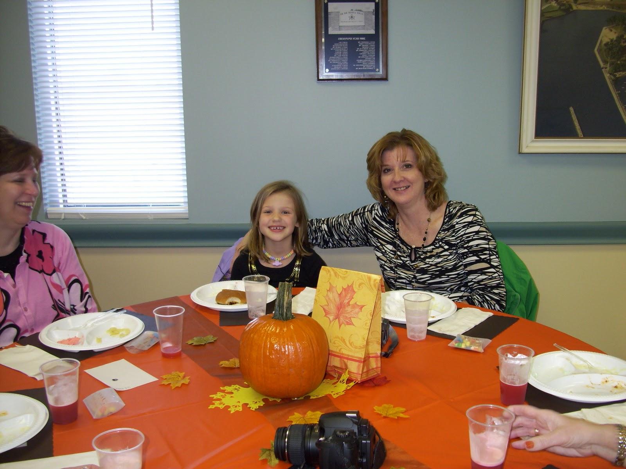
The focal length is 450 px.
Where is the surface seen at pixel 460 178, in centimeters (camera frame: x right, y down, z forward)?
(89, -34, 274)

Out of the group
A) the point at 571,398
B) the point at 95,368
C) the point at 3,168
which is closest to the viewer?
the point at 571,398

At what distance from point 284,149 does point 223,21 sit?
2.66 ft

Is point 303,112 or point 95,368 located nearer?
point 95,368

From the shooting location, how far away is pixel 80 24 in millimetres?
2766

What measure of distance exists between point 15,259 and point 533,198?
2707mm

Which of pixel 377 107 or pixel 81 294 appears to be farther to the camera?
pixel 377 107

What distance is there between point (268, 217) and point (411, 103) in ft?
3.72

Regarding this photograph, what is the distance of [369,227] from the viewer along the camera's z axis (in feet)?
7.84

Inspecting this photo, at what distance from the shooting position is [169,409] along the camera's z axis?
102 cm

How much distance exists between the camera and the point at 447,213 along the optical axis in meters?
2.14

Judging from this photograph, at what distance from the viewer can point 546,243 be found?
9.07 ft

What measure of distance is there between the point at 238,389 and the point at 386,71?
212cm

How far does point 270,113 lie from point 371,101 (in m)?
0.61

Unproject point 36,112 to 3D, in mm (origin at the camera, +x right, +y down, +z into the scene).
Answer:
(-1719, -757, 2824)

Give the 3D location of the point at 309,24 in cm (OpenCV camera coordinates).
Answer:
(-2, -122, 263)

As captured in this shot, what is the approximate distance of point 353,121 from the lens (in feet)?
8.94

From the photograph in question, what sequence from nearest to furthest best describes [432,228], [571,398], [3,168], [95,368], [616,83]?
[571,398] < [95,368] < [3,168] < [432,228] < [616,83]

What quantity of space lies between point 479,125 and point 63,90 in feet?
8.41

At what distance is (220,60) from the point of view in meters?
2.69

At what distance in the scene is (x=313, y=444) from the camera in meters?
0.81

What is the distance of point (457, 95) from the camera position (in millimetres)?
2682
